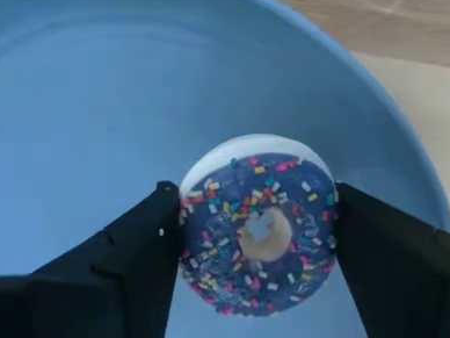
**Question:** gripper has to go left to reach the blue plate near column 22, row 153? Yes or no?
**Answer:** Yes

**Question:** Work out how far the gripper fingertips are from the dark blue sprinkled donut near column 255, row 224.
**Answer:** Looks like 1.9 centimetres.

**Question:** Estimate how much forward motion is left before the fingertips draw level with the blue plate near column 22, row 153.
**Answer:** Close to 2.5 centimetres.

